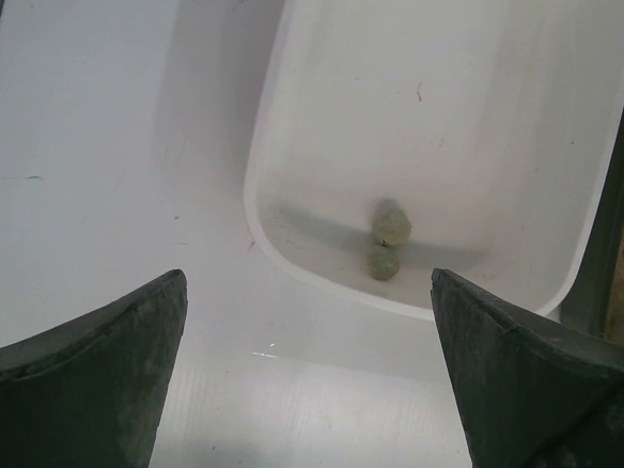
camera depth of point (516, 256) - 37.9 cm.
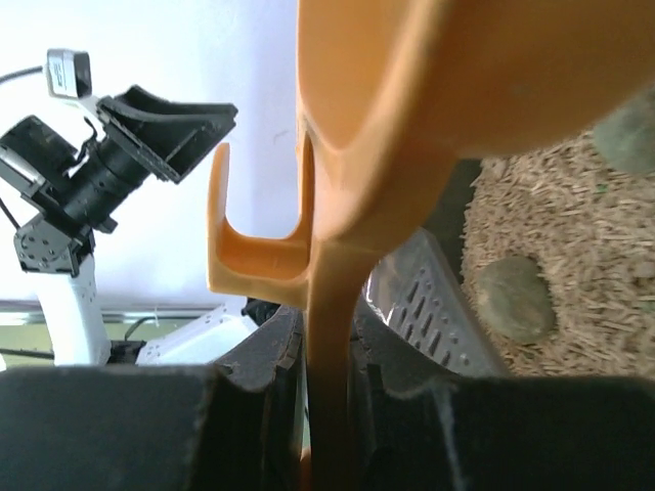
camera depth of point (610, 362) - 13.9 cm.
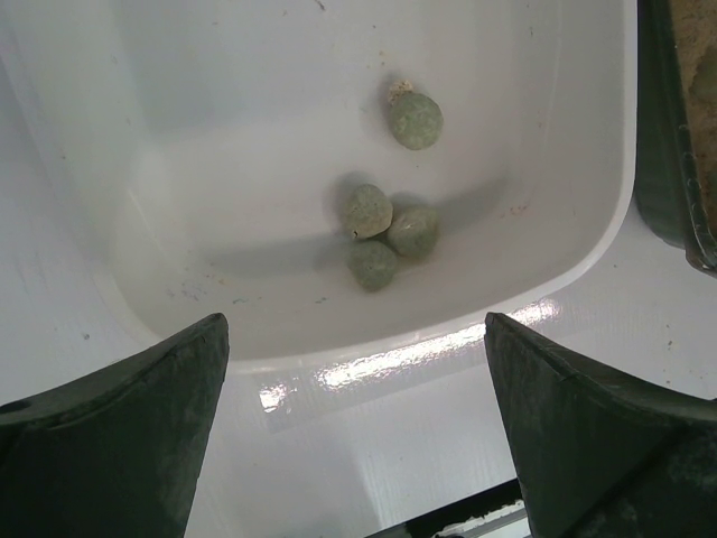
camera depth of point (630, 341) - 35.7 cm.
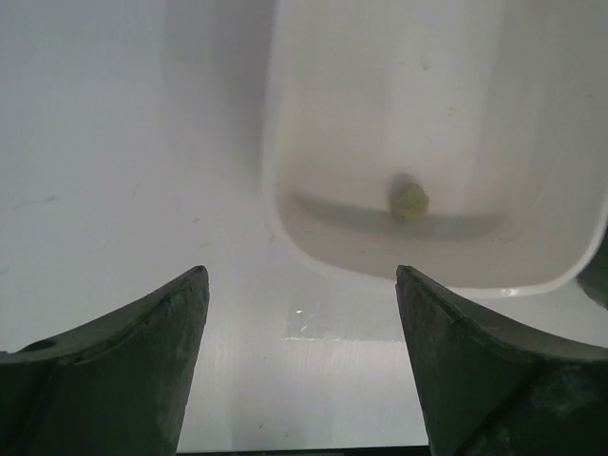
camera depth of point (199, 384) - 32.8 cm.
